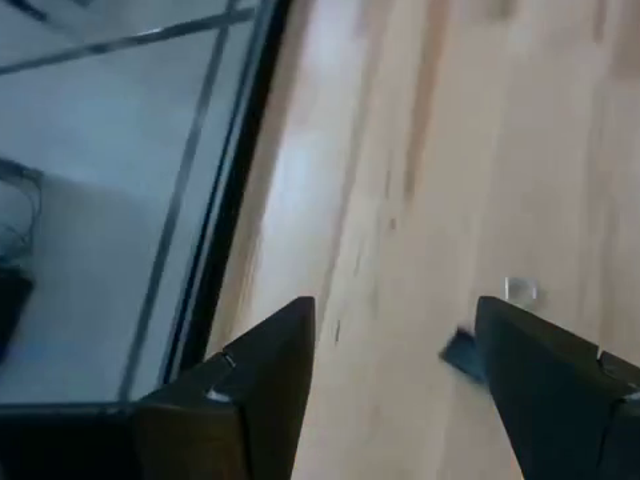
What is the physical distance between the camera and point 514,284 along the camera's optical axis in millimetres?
207

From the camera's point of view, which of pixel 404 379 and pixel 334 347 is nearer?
pixel 404 379

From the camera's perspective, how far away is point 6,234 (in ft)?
8.315

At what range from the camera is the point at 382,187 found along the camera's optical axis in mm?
265

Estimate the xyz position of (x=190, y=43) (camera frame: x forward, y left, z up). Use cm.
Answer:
(217.7, 62.7, 96.0)

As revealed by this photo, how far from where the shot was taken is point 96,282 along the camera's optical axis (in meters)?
2.182

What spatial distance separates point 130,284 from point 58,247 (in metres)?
0.746

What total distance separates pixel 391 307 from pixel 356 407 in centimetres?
6.0

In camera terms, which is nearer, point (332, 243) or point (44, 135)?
point (332, 243)

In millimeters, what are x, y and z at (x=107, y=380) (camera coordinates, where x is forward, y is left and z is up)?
(1967, 919, -613)

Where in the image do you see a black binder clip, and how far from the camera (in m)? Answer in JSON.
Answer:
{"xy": [460, 354], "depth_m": 0.215}

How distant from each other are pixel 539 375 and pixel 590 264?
0.145m

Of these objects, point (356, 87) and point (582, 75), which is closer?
point (582, 75)

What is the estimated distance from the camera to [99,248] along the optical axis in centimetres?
223.9

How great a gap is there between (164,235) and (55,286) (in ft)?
2.920

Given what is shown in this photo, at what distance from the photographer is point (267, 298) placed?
0.301 meters

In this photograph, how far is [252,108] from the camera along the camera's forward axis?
339mm

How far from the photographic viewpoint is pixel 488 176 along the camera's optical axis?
8.91 inches
